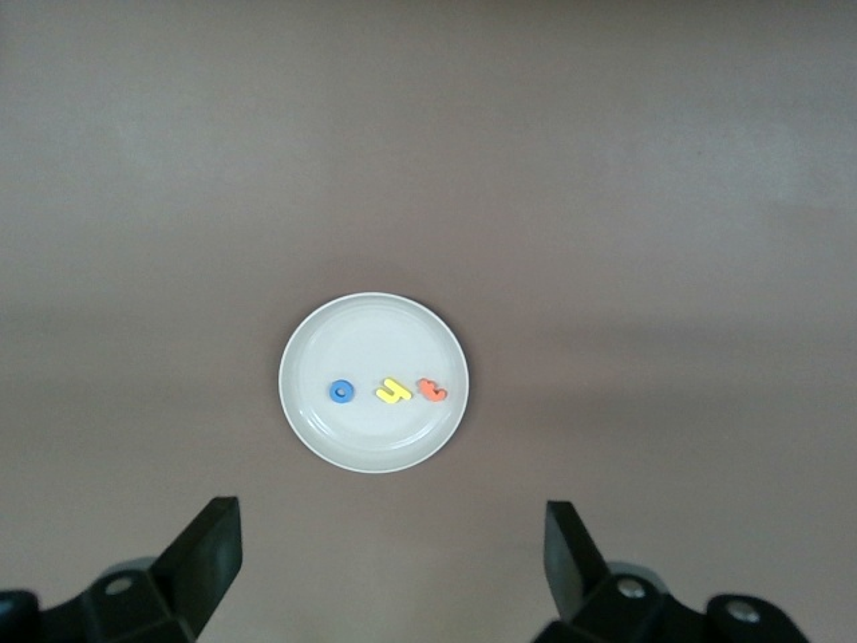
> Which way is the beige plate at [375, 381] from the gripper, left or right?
left
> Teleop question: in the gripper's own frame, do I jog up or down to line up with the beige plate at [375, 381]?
down
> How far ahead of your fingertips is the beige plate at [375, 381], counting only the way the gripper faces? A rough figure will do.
40 cm
